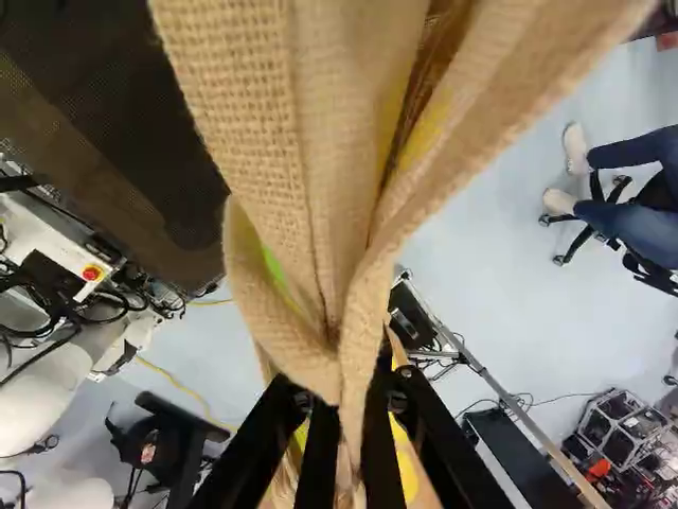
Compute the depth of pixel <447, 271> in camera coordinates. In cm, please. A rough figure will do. 147 cm
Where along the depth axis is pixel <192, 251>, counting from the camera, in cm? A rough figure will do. 50 cm
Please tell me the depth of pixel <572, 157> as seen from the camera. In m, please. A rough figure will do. 1.33 m
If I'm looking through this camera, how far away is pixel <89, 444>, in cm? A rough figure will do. 131 cm
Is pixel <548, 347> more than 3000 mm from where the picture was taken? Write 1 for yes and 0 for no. 0
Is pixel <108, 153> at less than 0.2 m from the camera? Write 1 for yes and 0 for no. 0
